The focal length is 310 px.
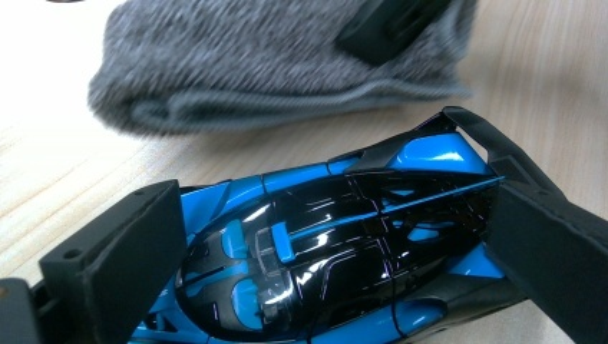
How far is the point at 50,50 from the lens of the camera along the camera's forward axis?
7.17 inches

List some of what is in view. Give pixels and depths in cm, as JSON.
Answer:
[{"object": "blue toy car", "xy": [323, 242], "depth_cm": 8.5}]

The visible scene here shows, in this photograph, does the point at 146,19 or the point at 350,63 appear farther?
the point at 350,63

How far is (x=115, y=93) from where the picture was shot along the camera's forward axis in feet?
0.347

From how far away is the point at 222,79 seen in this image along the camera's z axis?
0.112 meters

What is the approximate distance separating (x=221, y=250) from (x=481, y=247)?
0.078 m

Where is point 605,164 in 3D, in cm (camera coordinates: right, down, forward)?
(14.5, -0.4, 14.9)

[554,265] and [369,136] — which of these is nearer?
[554,265]

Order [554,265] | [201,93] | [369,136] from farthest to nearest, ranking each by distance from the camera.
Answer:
[369,136]
[201,93]
[554,265]

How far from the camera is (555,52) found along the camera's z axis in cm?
20.2

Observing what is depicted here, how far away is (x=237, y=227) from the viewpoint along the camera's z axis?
0.097 meters

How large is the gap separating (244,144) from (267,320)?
0.283 feet

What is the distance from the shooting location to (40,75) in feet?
0.557

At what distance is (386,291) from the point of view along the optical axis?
0.083m

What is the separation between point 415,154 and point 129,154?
0.124 metres

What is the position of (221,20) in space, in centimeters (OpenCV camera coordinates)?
(-2.9, -5.3, 10.8)

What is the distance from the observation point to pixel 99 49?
0.185 meters

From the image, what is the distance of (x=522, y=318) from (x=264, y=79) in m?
0.126
